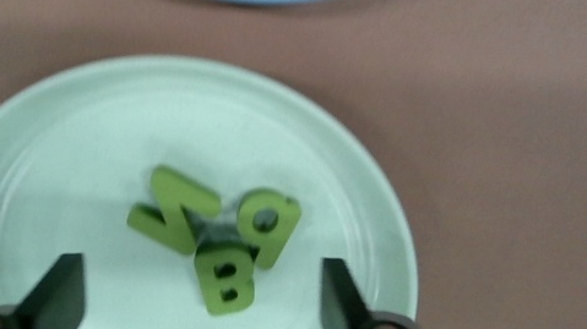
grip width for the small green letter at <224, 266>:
2.1 centimetres
